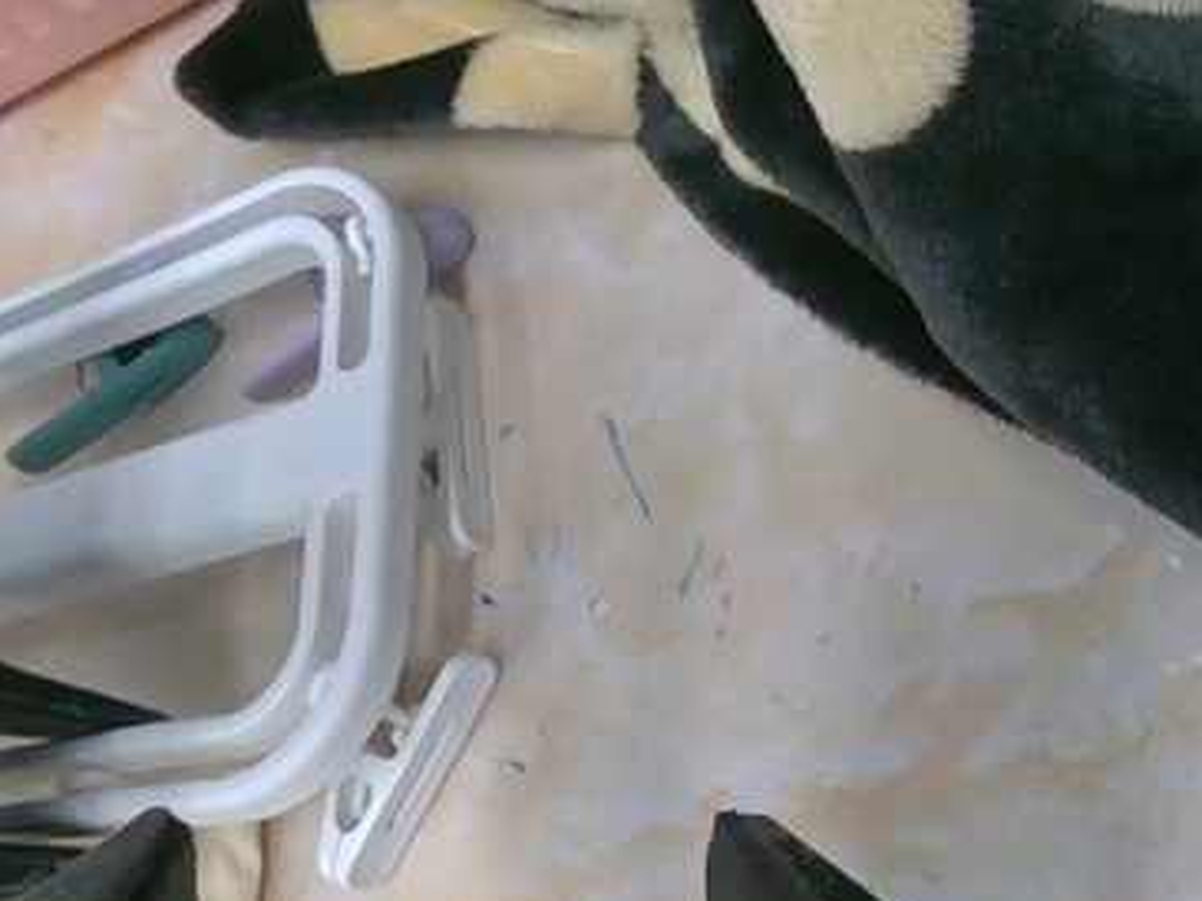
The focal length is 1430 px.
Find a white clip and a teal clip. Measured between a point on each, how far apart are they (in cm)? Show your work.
White clip: at (378, 803), depth ≈ 28.5 cm
Teal clip: at (153, 364), depth ≈ 33.6 cm
Difference across the image ≈ 11.3 cm
Depth difference = 33.6 - 28.5 = 5.1 cm
Total distance = √(difference across the image² + depth difference²) = √(11.3² + 5.1²) = 12.4 cm
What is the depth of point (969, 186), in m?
0.18
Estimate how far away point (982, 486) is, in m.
0.24
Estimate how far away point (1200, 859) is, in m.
0.22
